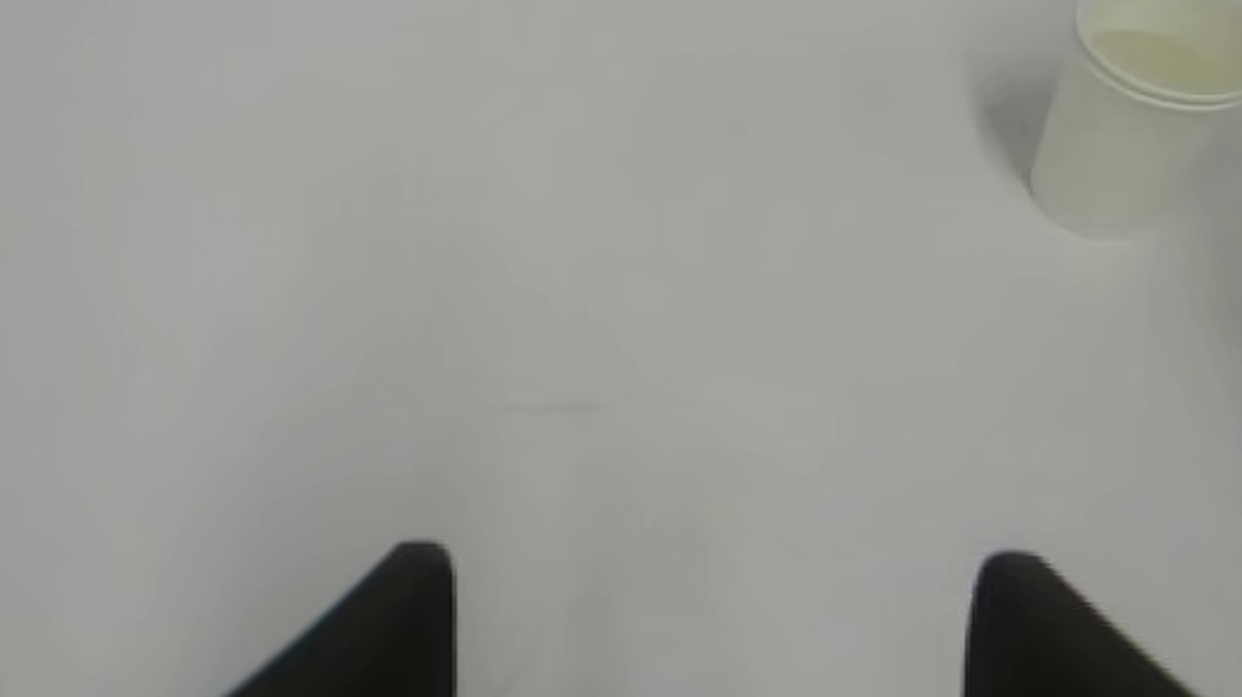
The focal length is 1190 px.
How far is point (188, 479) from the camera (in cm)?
37.0
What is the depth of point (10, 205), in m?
0.432
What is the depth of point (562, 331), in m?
0.419
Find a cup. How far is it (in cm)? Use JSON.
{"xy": [1170, 57], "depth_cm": 45.6}
